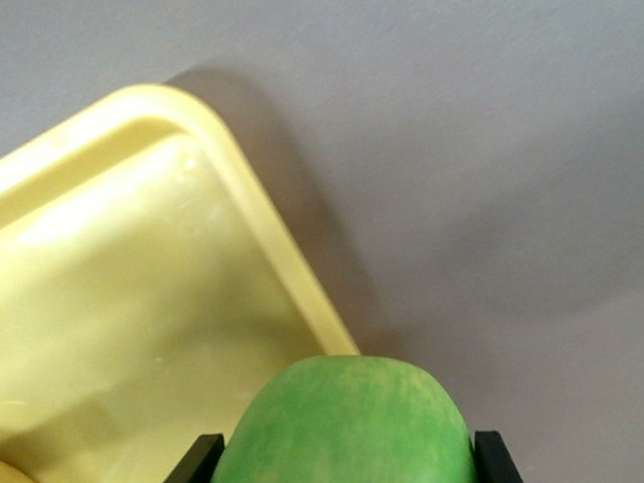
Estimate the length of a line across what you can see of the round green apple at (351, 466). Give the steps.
Physical size ≈ 6.6 cm
Opposite edges: (217, 466), (472, 466)
Apparent size = 472 − 217 = 255 px
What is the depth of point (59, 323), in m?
0.288
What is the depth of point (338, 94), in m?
0.238
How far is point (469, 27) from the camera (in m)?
0.225
